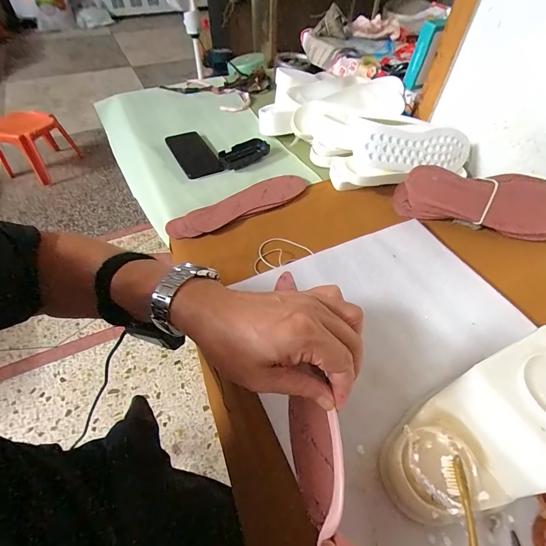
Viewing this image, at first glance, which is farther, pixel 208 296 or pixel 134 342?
pixel 134 342

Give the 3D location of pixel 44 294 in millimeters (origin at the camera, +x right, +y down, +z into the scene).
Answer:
(-225, 21, 316)

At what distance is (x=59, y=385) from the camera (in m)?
1.075

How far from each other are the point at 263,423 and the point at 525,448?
0.845 ft

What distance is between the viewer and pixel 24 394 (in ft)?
3.447

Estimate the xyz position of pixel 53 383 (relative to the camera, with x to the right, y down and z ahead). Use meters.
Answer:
(-0.740, 0.371, 1.078)

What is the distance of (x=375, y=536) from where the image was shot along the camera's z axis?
0.290 meters

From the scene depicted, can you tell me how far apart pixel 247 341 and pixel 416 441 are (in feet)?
0.661

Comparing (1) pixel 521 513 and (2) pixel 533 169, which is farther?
(2) pixel 533 169

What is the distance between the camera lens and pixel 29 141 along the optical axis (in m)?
1.627

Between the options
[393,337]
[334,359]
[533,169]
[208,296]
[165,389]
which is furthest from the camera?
[165,389]

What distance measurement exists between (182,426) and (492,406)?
939 millimetres

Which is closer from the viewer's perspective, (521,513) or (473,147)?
(521,513)

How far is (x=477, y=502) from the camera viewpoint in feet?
0.915

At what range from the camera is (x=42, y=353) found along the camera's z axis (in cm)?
113.3

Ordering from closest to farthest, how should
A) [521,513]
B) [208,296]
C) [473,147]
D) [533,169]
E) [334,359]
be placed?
[334,359] < [208,296] < [521,513] < [533,169] < [473,147]

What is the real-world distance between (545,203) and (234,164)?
1.787 ft

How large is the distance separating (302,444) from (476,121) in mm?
677

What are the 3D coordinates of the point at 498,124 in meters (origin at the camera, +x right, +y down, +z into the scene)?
(0.419, -0.277, 0.596)

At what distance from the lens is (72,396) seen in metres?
1.053

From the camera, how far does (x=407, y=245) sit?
1.700 feet

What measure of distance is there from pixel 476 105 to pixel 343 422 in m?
0.640

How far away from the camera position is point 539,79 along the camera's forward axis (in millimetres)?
528
